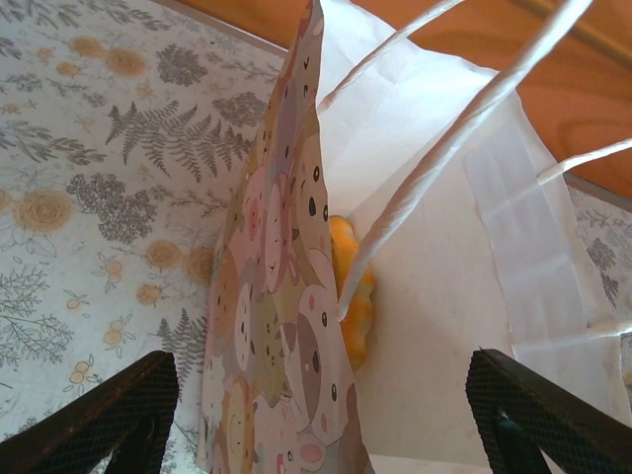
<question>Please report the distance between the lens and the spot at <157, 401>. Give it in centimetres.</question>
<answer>8.5 centimetres</answer>
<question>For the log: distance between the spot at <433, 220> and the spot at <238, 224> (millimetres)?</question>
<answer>132 millimetres</answer>
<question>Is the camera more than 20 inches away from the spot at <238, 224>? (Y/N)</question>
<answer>N</answer>
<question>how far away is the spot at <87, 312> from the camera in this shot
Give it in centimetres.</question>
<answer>31.6 centimetres</answer>
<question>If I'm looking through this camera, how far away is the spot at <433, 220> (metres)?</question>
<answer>0.263 metres</answer>
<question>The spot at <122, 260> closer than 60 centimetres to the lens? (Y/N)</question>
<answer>Y</answer>
